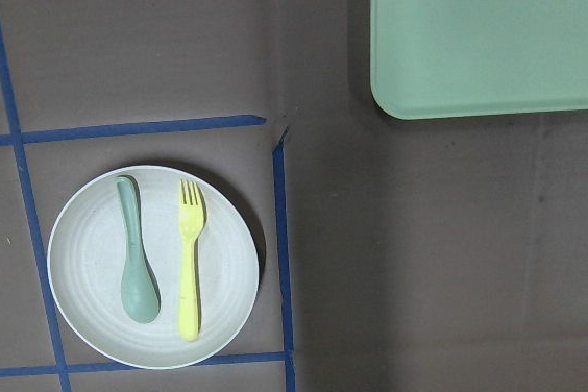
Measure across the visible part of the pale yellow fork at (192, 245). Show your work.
Actual size: about 16.2 cm
Edge pixels: (192, 180), (192, 341)
Size in pixels = 341 - 180 = 161 px
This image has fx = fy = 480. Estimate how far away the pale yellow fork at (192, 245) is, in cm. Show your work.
Distance from the camera = focal length * actual size / size in pixels = 480 * 16.2 / 161 = 48.3 cm
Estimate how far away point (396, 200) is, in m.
0.461
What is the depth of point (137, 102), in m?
0.441
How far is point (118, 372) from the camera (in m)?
0.515
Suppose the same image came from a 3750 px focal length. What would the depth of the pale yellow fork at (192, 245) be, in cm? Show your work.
Distance from the camera = focal length * actual size / size in pixels = 3750 * 16.2 / 161 = 377.3 cm
